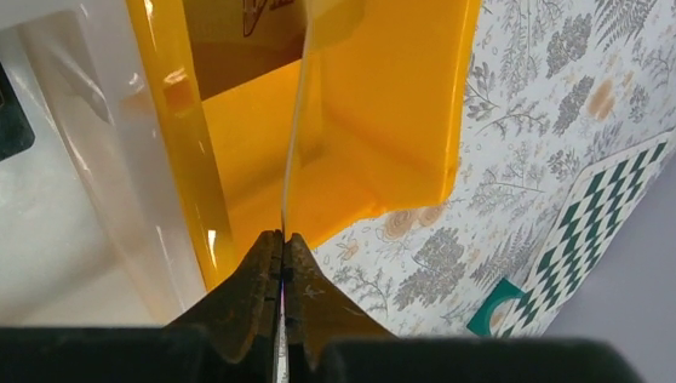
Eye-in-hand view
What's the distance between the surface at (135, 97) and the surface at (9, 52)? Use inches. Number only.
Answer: 2.9
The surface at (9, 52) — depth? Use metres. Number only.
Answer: 0.149
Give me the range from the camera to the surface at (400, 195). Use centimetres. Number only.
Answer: 25.4
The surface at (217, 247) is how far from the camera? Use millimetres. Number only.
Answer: 151
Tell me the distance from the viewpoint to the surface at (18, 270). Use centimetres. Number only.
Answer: 19.3
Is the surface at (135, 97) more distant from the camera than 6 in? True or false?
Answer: false
